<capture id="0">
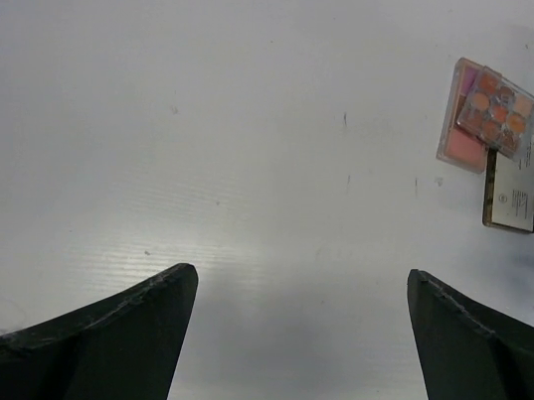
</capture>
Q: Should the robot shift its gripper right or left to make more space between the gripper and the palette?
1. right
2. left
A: 2. left
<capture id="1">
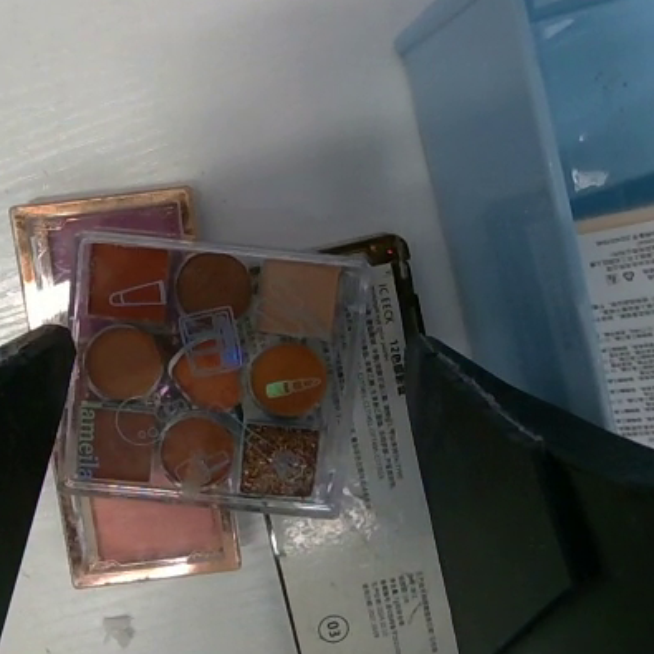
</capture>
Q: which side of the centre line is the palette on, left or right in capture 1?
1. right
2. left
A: 2. left
